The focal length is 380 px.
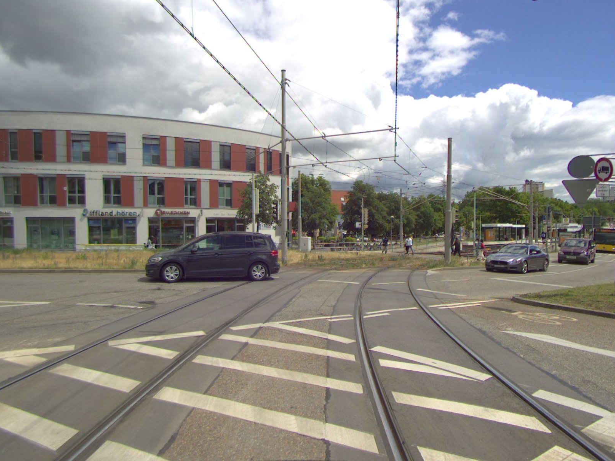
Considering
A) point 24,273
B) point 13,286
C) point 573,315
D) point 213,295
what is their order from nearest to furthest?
point 573,315
point 213,295
point 13,286
point 24,273

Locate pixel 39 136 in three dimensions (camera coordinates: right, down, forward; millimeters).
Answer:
(-24941, -8438, 34935)

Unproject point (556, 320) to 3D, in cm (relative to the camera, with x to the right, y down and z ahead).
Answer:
(489, 170, 748)

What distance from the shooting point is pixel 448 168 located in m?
21.9

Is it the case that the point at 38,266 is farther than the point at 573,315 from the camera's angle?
Yes

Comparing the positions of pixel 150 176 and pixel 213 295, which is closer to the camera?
pixel 213 295

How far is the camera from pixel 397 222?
5613 cm

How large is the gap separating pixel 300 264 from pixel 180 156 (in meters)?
24.0

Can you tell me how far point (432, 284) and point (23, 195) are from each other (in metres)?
38.1

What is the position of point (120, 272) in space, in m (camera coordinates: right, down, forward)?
(-7.26, 1.54, 14.53)

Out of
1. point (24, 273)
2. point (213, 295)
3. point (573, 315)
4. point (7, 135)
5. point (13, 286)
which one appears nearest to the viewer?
point (573, 315)

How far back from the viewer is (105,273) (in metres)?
14.4

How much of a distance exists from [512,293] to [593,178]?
11.8ft

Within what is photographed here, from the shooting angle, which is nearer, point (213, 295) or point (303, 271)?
point (213, 295)

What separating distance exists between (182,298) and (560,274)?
1769cm

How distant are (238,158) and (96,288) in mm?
33010

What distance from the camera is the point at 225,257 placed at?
12443 mm

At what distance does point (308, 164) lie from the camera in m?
21.4

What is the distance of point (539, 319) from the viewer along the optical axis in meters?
7.55

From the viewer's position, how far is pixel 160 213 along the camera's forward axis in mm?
37996

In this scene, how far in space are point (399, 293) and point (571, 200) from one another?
5.18m

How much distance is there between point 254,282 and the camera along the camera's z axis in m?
12.5

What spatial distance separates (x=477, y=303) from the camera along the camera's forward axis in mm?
9282
